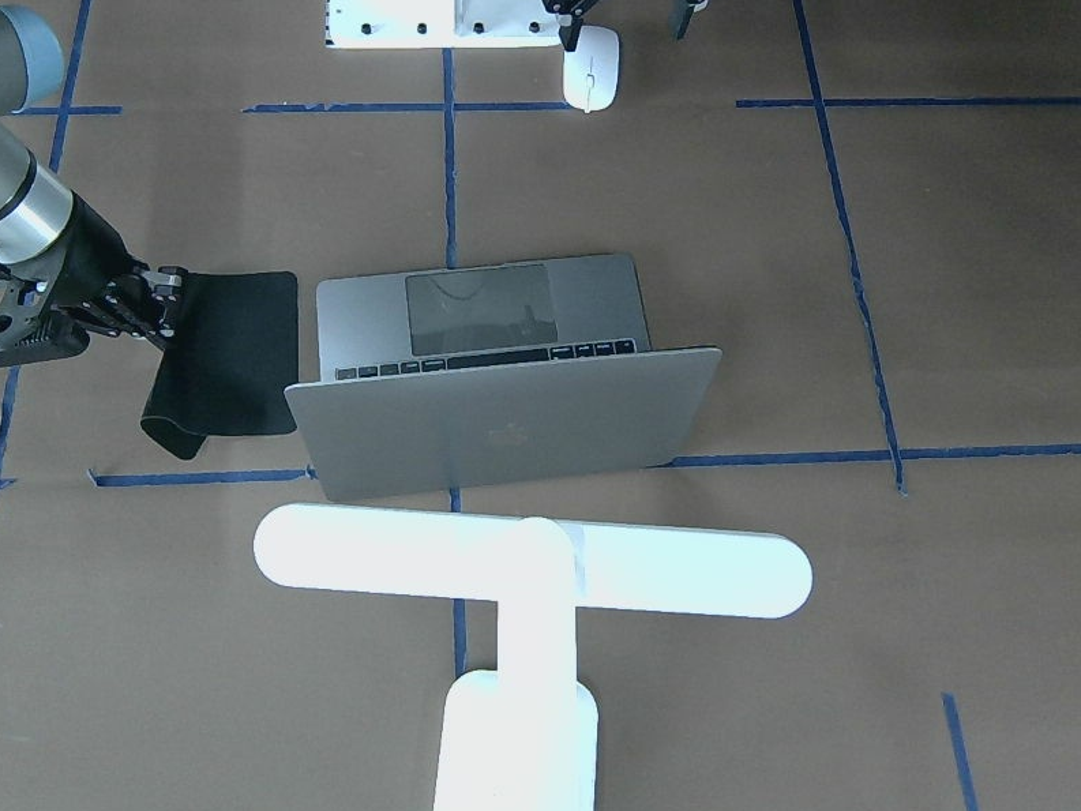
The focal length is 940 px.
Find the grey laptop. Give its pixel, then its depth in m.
(491, 379), 0.653 m
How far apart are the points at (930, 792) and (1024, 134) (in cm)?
68.2
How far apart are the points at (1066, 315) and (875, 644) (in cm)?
39.6
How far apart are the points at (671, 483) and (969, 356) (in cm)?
32.4
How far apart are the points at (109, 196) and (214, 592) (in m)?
0.41
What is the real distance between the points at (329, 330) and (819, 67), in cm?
61.6
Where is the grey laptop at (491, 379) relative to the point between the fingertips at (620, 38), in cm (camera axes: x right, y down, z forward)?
-9.9, 26.5, -8.5
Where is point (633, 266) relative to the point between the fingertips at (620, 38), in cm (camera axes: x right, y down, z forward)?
3.2, 16.1, 18.8
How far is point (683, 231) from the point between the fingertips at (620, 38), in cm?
26.3
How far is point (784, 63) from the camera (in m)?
1.04
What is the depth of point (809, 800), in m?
0.73
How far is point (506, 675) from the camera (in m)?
0.43
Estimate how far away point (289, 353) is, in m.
0.88
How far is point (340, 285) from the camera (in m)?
0.90
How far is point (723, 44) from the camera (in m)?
1.06
